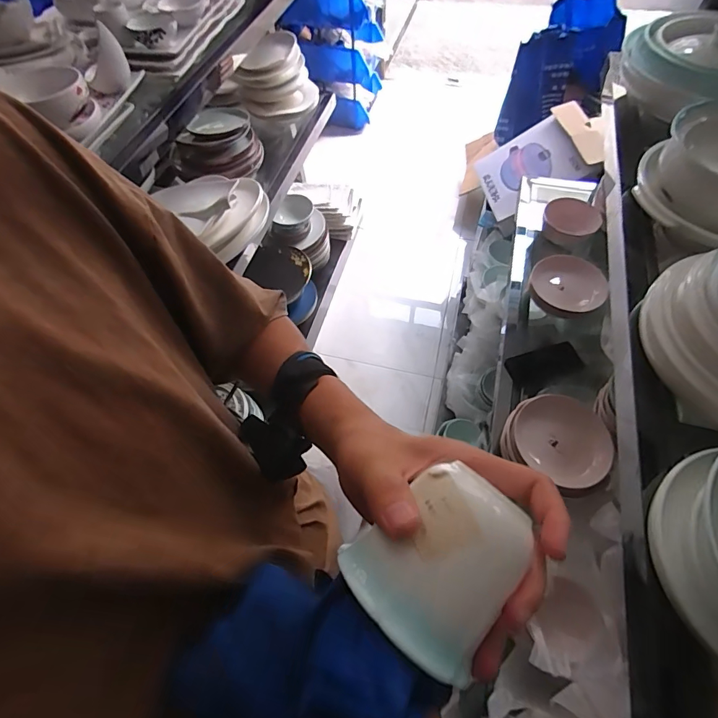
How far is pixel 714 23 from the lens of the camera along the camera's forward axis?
0.825m

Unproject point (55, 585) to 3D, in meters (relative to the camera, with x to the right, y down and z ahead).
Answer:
(-0.126, 0.094, 0.172)

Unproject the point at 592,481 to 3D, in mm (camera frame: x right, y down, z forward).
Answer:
(406, 214, 722)

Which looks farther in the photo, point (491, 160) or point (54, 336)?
point (491, 160)

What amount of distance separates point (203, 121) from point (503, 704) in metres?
1.595

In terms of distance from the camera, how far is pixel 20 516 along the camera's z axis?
167mm

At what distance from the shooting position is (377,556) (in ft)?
0.621

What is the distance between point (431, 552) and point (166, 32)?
4.171ft

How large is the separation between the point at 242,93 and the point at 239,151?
269 millimetres

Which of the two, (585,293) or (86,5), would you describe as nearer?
(585,293)

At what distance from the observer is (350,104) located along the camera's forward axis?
2.460 meters

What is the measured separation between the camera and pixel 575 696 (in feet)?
1.802

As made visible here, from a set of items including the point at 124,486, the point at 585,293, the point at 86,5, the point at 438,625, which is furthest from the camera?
the point at 86,5

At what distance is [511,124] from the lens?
5.996 feet

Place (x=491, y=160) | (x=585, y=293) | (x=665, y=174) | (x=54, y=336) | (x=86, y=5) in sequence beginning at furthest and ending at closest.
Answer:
(x=491, y=160), (x=86, y=5), (x=585, y=293), (x=665, y=174), (x=54, y=336)

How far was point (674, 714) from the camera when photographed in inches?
29.34

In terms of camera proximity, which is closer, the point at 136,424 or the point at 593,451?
the point at 136,424

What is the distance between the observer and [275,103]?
1.448 meters

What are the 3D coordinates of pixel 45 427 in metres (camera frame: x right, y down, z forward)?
(-0.144, 0.031, 0.190)

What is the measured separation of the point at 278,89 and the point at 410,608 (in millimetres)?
1632

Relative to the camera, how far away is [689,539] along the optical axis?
0.428 metres

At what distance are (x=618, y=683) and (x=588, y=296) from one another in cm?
78.4

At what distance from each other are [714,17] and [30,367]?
1.286m
